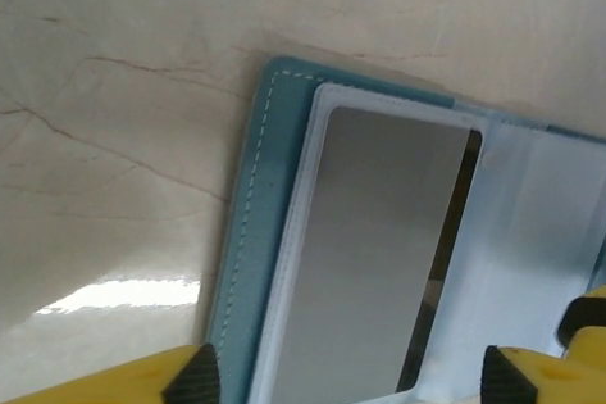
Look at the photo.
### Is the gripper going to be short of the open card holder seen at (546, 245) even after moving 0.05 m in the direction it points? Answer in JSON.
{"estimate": true}

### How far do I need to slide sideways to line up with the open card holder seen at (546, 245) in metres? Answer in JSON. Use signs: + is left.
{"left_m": -0.070}

